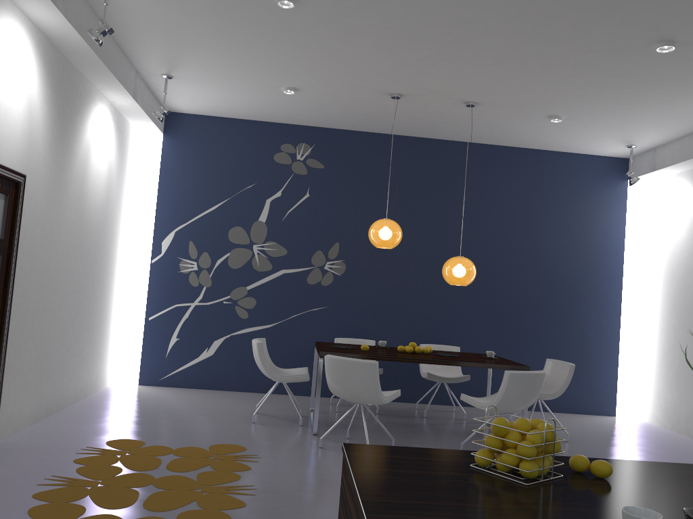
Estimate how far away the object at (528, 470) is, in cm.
167.6
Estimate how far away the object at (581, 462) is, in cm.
181.2
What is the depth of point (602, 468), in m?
1.741
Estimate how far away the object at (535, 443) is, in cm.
174.5
